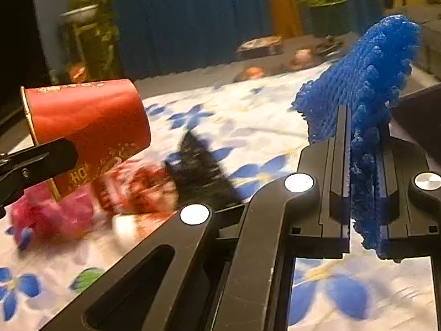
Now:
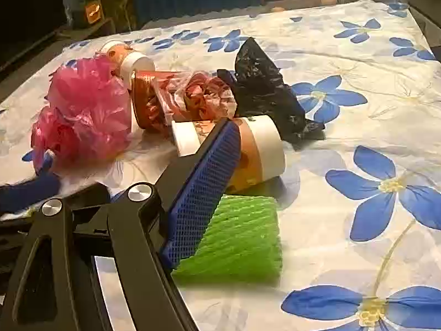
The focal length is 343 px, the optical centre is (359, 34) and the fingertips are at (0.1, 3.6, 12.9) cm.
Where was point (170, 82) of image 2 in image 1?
[120, 173]
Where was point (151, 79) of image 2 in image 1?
[103, 170]
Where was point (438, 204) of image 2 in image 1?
[358, 293]
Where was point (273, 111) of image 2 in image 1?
[211, 200]
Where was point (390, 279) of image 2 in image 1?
out of view
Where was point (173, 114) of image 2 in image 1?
[121, 205]
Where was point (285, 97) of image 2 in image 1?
[223, 187]
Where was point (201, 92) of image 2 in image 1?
[142, 187]
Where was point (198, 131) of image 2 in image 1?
[138, 225]
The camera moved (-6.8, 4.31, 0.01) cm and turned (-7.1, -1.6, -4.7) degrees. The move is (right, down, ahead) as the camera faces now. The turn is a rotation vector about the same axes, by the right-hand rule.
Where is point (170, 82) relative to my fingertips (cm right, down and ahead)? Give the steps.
In image 1: (120, 173)
Lens distortion: too large to triangulate
Estimated depth ~ 28.6 cm
Right of the camera ~ -17.9 cm
Down from the camera ~ 4.6 cm
Offset = (right, down, depth) - fingertips = (-17.9, 4.6, 28.6) - (0.1, 3.6, 12.9) = (-18.0, 1.0, 15.7) cm
Would closing now pinch that exact spot? no
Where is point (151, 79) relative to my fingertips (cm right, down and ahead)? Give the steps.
In image 1: (103, 170)
Lens distortion: too large to triangulate
Estimated depth ~ 29.1 cm
Right of the camera ~ -20.6 cm
Down from the camera ~ 4.4 cm
Offset = (right, down, depth) - fingertips = (-20.6, 4.4, 29.1) - (0.1, 3.6, 12.9) = (-20.7, 0.8, 16.2) cm
Would closing now pinch that exact spot? no
